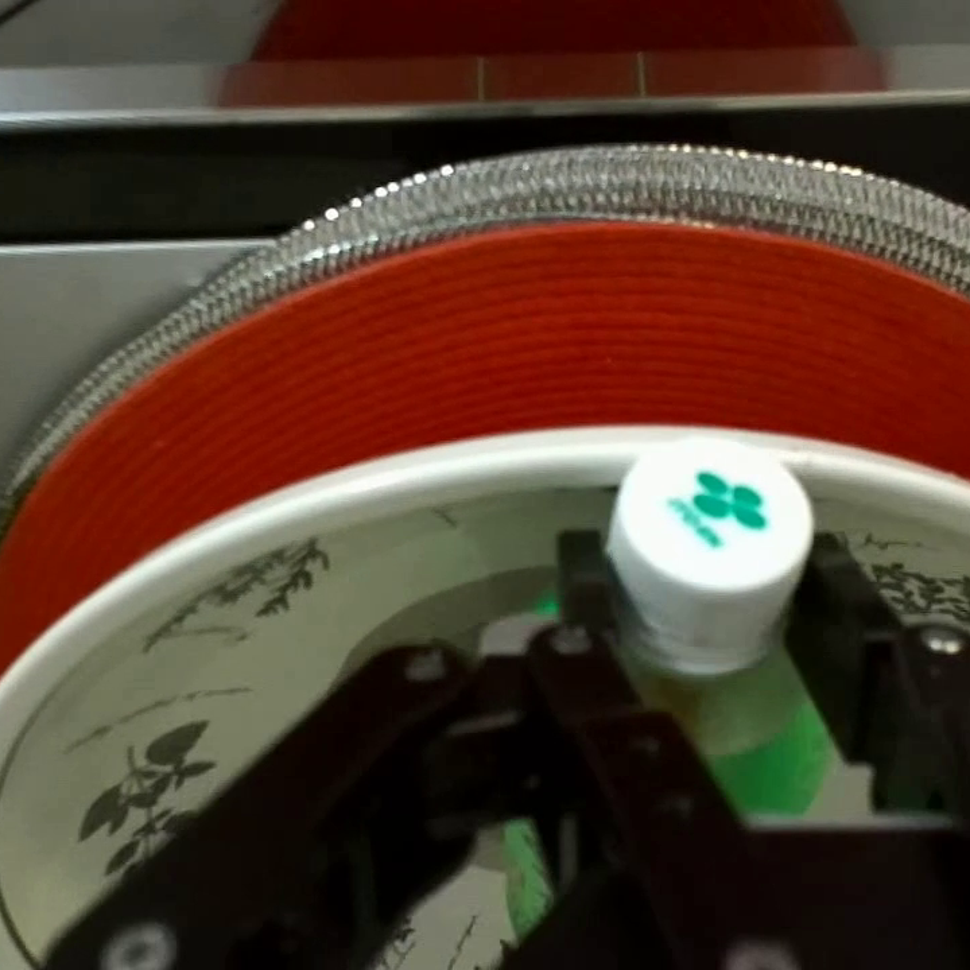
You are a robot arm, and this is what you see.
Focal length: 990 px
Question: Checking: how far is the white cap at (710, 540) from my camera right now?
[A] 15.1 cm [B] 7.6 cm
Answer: [A]

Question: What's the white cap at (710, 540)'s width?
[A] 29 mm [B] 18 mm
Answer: [A]

